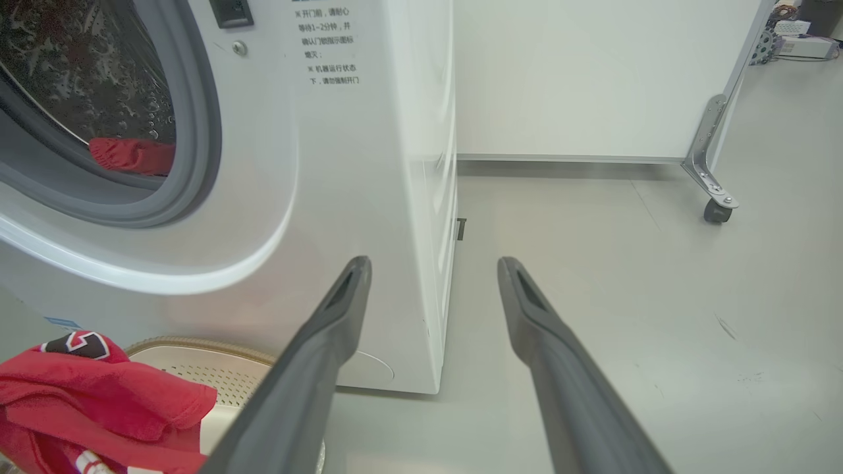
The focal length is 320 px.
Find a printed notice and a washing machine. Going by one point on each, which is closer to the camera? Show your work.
Printed notice: pixel (326, 24), depth ~ 16.5 cm
Washing machine: pixel (294, 89), depth ~ 18.9 cm
Comparison: 16.5 < 18.9
Closer: printed notice
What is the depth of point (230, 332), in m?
0.381
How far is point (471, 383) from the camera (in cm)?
47.1
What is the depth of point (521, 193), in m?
0.848
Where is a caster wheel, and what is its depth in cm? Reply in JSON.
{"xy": [718, 212], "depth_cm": 66.3}
